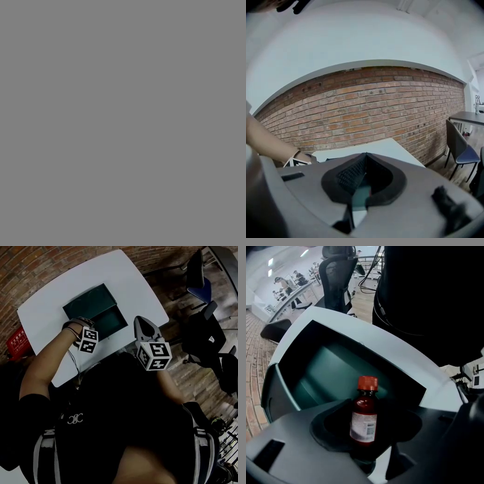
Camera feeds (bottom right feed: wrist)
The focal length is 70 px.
[INFO] the small brown bottle at 365,419 or point 340,326 farther away: Point 340,326.
[INFO] distance from camera to the dark green box at 328,378: 16 centimetres.
[INFO] point 354,412 distance from lens: 8 centimetres.
[INFO] farther one between point 347,365 and point 325,315: Point 325,315.
[INFO] point 377,372 farther than point 372,383 by: 6 centimetres.
[INFO] lens-to-point 383,346 distance: 17 centimetres.
[INFO] range point 340,326 to the small brown bottle at 365,419: 22 centimetres.
